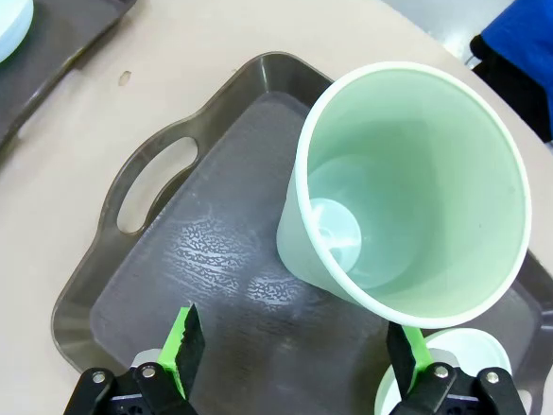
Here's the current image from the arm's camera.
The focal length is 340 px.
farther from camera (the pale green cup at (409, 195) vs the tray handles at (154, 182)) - The tray handles.
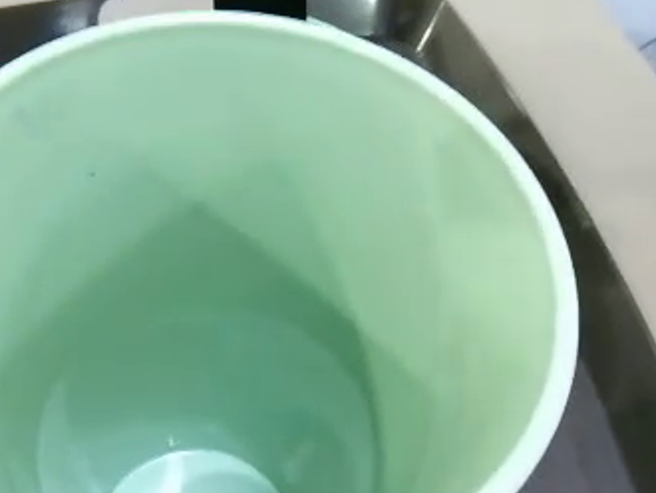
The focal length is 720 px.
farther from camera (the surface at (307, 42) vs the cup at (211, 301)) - The cup at (211, 301).
